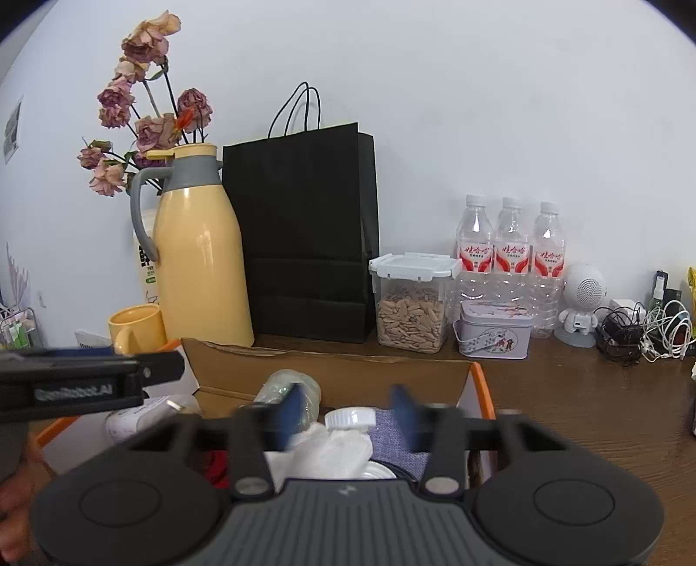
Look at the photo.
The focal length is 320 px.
Need depth of pixel x=359, y=403 from the camera.
about 31.5 centimetres
I want to know how far pixel x=220, y=258 is from the camera.
about 40.4 centimetres
Tell me if pixel x=214, y=244 is nearer to the camera than 30 centimetres. Answer yes or no.
no
